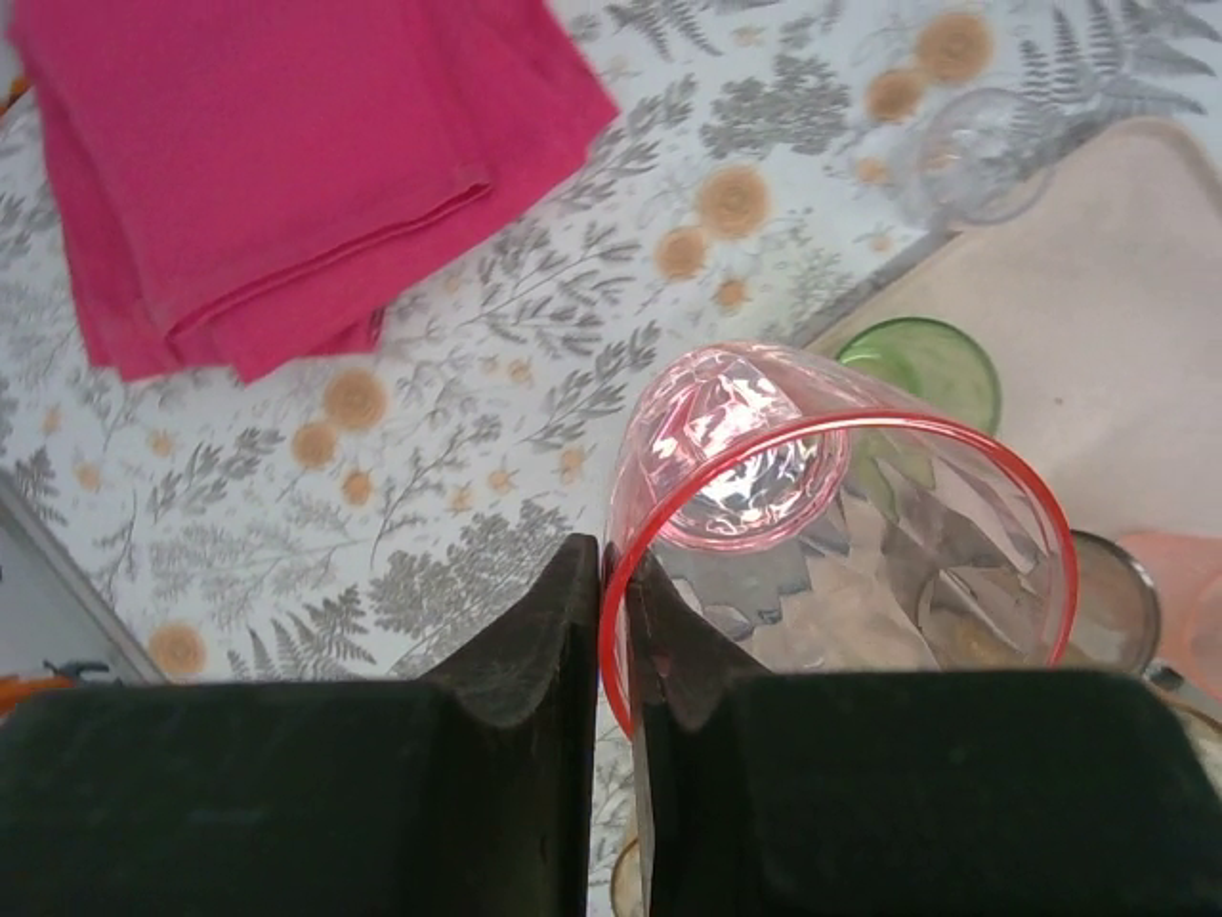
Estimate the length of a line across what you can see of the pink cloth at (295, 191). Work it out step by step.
Physical size: about 30.0 cm
Endpoints: (52, 191), (547, 191)
Size in pixels = 547 - 52 = 495 px
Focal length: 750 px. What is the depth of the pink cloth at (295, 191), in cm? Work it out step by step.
Distance from the camera = focal length * physical size / size in pixels = 750 * 30.0 / 495 = 45.5 cm
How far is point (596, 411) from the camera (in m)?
0.46
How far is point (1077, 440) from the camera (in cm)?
43.1
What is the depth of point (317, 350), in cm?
44.5
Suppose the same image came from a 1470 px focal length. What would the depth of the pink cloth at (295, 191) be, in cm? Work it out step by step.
Distance from the camera = focal length * physical size / size in pixels = 1470 * 30.0 / 495 = 89.1 cm
